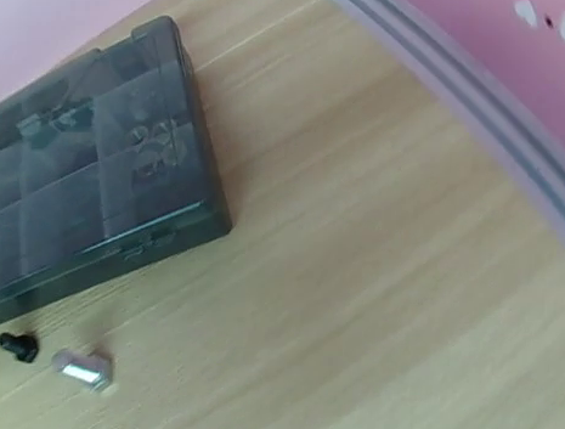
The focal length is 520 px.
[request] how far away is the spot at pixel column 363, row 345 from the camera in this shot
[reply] 12 in
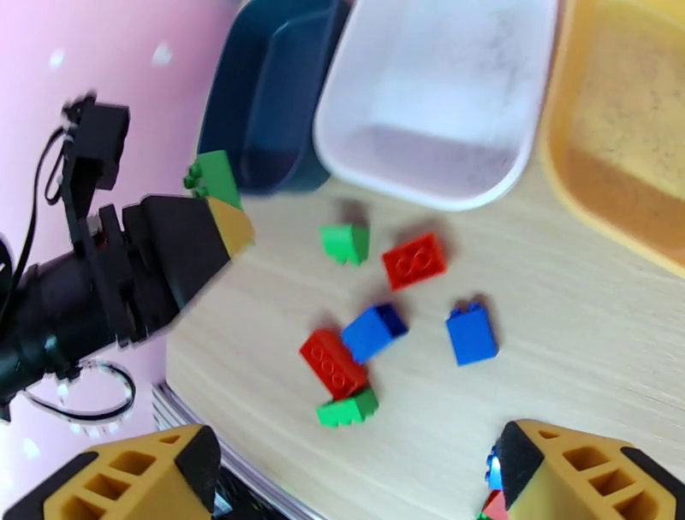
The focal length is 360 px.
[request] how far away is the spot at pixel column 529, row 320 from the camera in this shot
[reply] 10 in
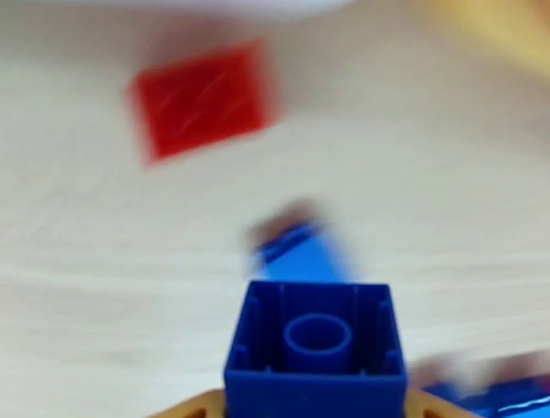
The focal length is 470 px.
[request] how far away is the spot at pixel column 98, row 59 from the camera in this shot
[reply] 7 in
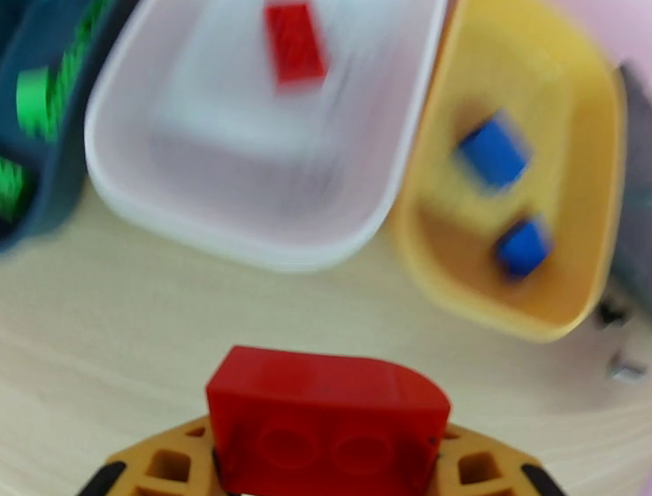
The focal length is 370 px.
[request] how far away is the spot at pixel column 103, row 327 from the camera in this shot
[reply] 8 in
